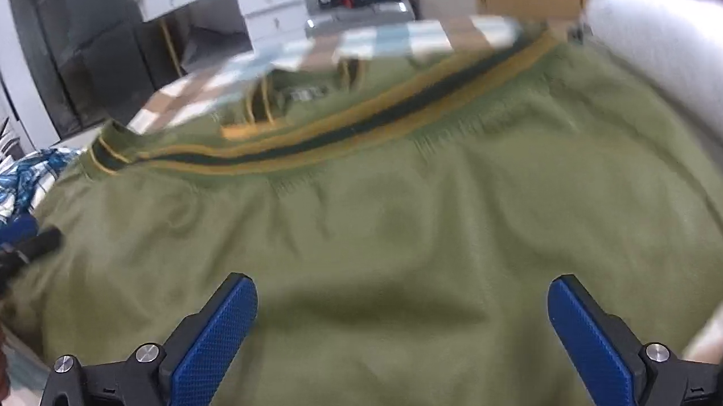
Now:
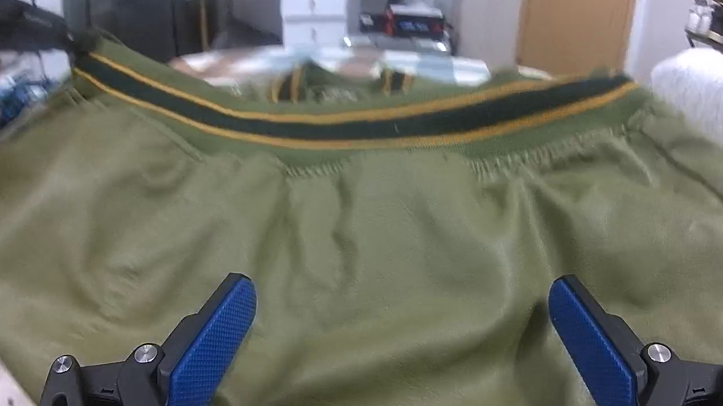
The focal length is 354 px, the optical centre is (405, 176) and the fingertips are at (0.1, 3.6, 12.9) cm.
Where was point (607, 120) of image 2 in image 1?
[529, 79]
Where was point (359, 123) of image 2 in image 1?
[323, 135]
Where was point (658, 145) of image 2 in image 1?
[577, 92]
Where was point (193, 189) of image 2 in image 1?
[206, 221]
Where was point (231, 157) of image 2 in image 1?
[229, 188]
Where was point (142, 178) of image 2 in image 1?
[167, 225]
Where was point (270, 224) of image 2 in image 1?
[268, 233]
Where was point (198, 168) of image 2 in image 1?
[207, 203]
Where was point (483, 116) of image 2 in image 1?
[422, 100]
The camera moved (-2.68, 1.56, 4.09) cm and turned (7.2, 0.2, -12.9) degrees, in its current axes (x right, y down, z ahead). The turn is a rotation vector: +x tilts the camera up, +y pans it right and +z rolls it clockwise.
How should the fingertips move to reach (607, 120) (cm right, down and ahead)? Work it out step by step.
Match in image 1: (529, 79)
Lens distortion: too large to triangulate
Depth by eye ~ 17.4 cm
Right of the camera ~ 11.4 cm
Down from the camera ~ -3.2 cm
Offset = (right, down, depth) - fingertips = (11.4, -3.2, 17.4) - (0.1, 3.6, 12.9) = (11.3, -6.8, 4.5) cm
Between the fingers? no
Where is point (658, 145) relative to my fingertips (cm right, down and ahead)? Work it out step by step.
Match in image 1: (577, 92)
Lens distortion: too large to triangulate
Depth by eye ~ 15.4 cm
Right of the camera ~ 13.6 cm
Down from the camera ~ -1.7 cm
Offset = (right, down, depth) - fingertips = (13.6, -1.7, 15.4) - (0.1, 3.6, 12.9) = (13.5, -5.3, 2.5) cm
Between the fingers? no
